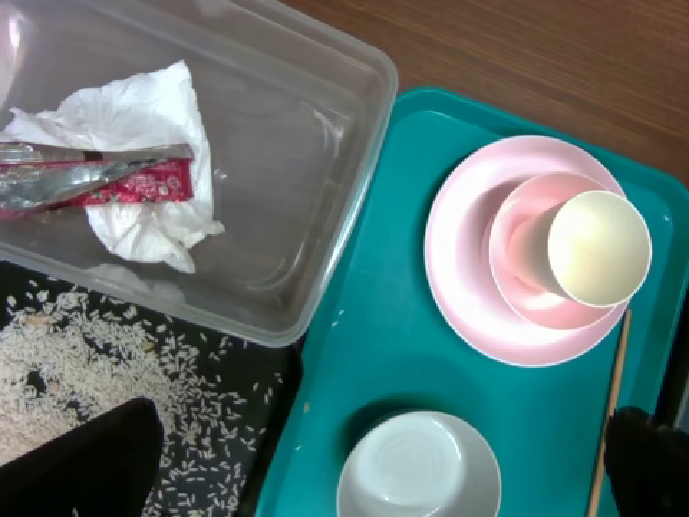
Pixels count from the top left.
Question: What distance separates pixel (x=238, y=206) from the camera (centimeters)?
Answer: about 36.5 centimeters

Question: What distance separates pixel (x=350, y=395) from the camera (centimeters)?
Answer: about 37.0 centimeters

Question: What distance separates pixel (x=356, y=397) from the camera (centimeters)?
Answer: about 37.0 centimeters

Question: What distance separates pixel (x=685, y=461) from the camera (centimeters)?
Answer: about 6.7 centimeters

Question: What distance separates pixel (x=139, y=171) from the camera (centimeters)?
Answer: about 30.6 centimeters

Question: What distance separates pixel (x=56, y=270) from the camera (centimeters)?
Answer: about 26.2 centimeters

